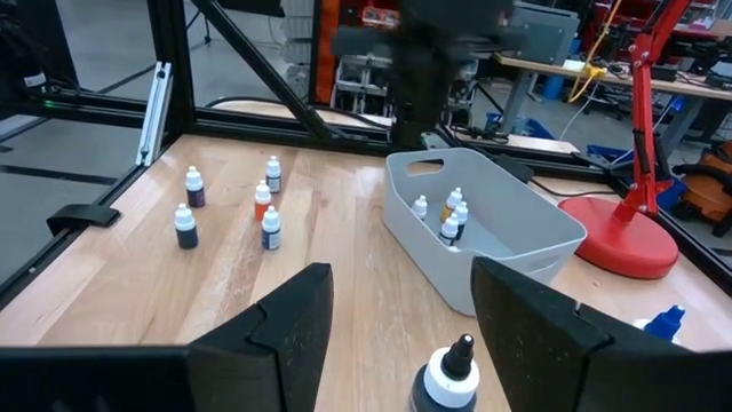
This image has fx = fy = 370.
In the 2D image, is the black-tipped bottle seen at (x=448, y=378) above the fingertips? No.
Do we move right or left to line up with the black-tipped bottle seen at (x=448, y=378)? Right for the black-tipped bottle seen at (x=448, y=378).
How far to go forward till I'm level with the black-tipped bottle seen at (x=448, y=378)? About 5.0 cm along the axis.
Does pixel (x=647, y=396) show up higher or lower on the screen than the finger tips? In the frame, pixel (x=647, y=396) appears lower than the finger tips.
